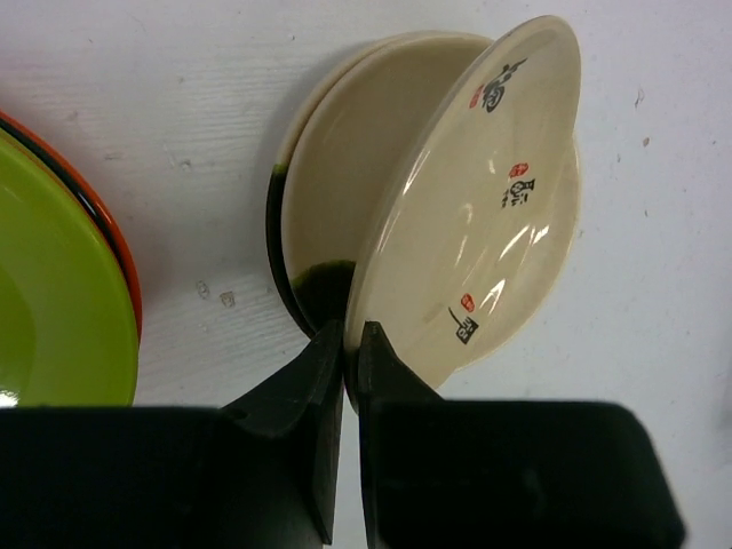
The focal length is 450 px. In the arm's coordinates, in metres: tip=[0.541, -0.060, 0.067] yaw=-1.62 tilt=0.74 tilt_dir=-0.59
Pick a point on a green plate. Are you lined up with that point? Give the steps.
Green plate: pixel (66, 317)
Where the gripper would land if it went straight down: (317, 300)
Gap right in the image ≈ -0.085 m
Gap up in the image ≈ 0.009 m (measured in the arm's xy plane; from this camera angle, the point appears below the landing spot)
Image right, in the arm's axes = (cos(yaw), sin(yaw)) = (cos(-1.62), sin(-1.62)) = (-0.049, -0.999)
Image up, in the arm's axes = (-sin(yaw), cos(yaw)) = (0.999, -0.049)
Move = gap right × image right + gap up × image up = -0.085 × (-0.049, -0.999) + 0.009 × (0.999, -0.049) = (0.013, 0.084) m
New position = tip + move = (0.541, -0.060) + (0.013, 0.084) = (0.554, 0.024) m
Length of the move = √(0.013² + 0.084²) = 0.085 m
Lined up (within 0.02 m)? 0.085 ≥ 0.02, so no
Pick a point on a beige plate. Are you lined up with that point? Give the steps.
Beige plate: pixel (466, 245)
Where the gripper would land if it went straight down: (317, 300)
Gap right in the image ≈ 0.079 m
Gap up in the image ≈ 0.013 m
Image right, in the arm's axes = (cos(yaw), sin(yaw)) = (cos(-1.62), sin(-1.62)) = (-0.049, -0.999)
Image up, in the arm's axes = (-sin(yaw), cos(yaw)) = (0.999, -0.049)
Move = gap right × image right + gap up × image up = 0.079 × (-0.049, -0.999) + 0.013 × (0.999, -0.049) = (0.009, -0.080) m
New position = tip + move = (0.541, -0.060) + (0.009, -0.080) = (0.550, -0.140) m
Length of the move = √(0.009² + (-0.080)²) = 0.081 m
Lined up (within 0.02 m)? 0.081 ≥ 0.02, so no
